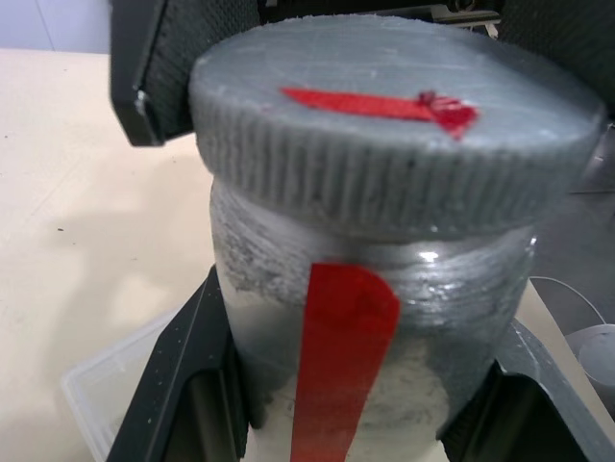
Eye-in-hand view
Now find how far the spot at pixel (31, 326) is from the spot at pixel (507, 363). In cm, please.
24.3 cm

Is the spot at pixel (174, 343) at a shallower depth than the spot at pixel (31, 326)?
Yes

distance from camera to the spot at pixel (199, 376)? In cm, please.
5.8 cm

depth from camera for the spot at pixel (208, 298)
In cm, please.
7.1 cm

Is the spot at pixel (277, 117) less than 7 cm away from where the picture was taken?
Yes

